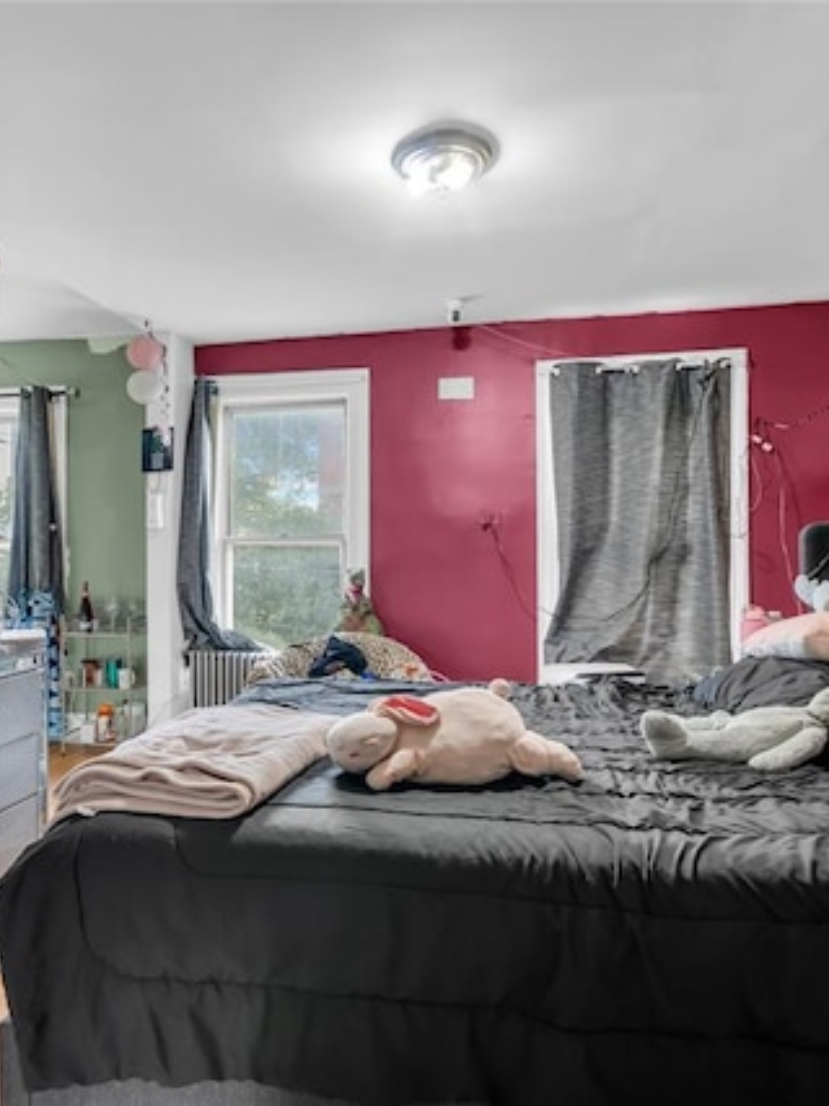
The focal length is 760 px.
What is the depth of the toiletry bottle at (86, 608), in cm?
459.4
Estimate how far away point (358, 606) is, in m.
4.29
